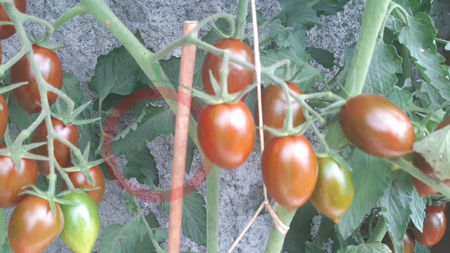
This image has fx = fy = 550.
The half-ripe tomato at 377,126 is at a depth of 303 millimetres.
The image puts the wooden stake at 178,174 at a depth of 386 millimetres.
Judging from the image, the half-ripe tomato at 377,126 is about 45 millimetres long.
